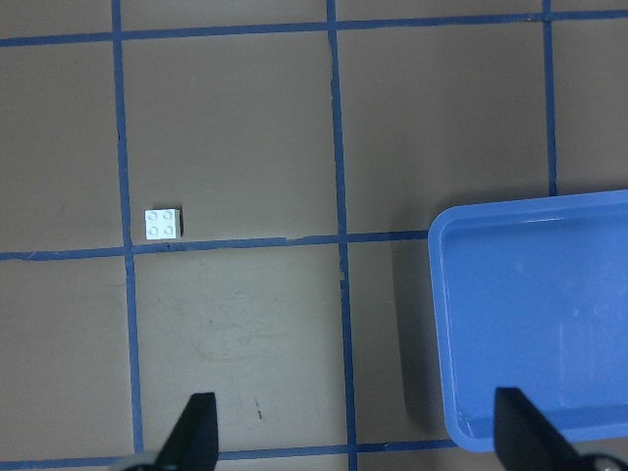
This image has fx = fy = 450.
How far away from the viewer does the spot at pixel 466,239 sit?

Roughly 51.2cm from the viewpoint.

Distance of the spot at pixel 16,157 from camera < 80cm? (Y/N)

Y

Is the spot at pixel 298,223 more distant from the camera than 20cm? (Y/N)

Y

